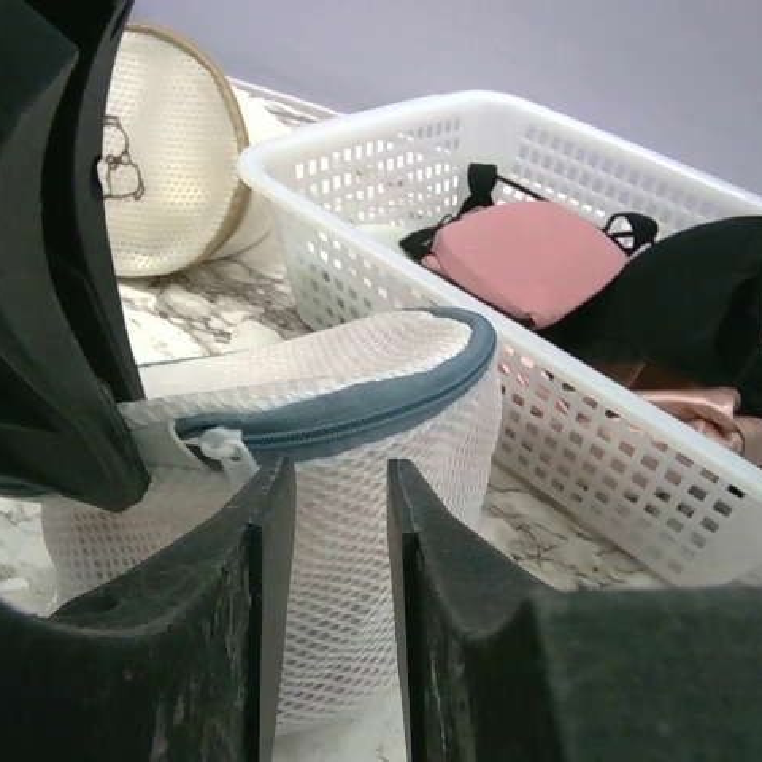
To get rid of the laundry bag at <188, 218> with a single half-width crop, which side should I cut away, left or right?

left

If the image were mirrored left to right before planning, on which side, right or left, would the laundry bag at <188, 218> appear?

right

